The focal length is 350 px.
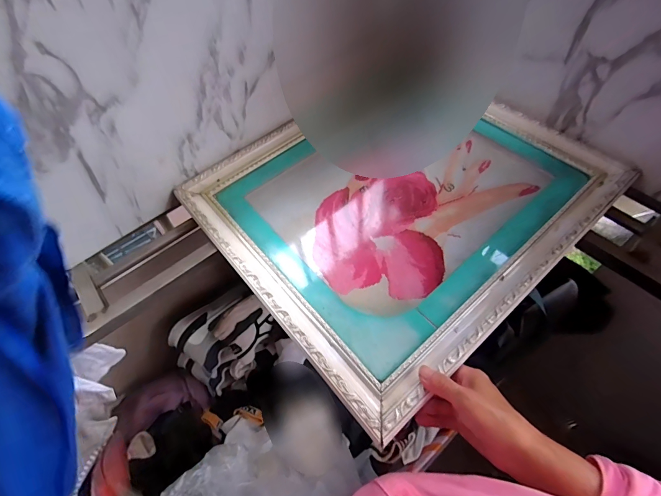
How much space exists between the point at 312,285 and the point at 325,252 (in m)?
0.057

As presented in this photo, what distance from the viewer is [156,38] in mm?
422

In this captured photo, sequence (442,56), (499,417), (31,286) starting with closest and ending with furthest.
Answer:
(31,286)
(499,417)
(442,56)

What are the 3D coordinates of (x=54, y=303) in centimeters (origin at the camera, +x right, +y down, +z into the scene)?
(-19.4, 3.9, 24.4)

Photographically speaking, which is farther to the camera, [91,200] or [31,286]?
[91,200]

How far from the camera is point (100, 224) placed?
511mm

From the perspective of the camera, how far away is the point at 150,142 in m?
0.494

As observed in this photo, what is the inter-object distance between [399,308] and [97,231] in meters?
0.449

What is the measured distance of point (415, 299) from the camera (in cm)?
45.3

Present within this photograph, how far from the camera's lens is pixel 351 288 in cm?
47.0

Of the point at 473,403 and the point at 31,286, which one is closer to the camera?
the point at 31,286

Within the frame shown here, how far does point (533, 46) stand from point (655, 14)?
0.465ft

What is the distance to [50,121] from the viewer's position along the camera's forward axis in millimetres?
403

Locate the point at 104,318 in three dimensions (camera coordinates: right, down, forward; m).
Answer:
(-0.311, 0.097, 0.478)

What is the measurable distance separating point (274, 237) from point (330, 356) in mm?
199

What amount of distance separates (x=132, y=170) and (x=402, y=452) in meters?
0.693

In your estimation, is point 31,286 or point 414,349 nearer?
point 31,286

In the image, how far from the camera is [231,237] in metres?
0.499

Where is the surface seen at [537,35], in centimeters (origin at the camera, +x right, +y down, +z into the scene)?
(31.6, -32.5, 53.2)

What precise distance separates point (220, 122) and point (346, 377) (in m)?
0.425

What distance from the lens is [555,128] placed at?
0.587 m

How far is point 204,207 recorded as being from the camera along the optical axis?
53.3cm

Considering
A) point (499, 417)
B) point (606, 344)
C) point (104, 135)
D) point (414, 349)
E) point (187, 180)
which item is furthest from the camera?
point (606, 344)
